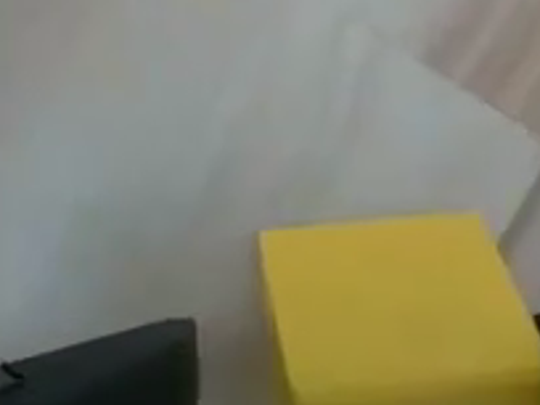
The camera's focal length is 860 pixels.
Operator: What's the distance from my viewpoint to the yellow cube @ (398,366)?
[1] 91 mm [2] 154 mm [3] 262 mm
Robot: [1] 91 mm
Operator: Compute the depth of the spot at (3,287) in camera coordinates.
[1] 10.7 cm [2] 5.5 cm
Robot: [1] 10.7 cm
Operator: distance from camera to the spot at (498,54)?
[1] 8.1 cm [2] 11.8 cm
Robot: [2] 11.8 cm
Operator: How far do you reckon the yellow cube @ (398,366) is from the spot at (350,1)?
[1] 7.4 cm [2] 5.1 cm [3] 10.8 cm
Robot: [2] 5.1 cm
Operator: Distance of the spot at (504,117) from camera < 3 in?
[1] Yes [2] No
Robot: [2] No
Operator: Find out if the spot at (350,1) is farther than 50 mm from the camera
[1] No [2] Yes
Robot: [2] Yes
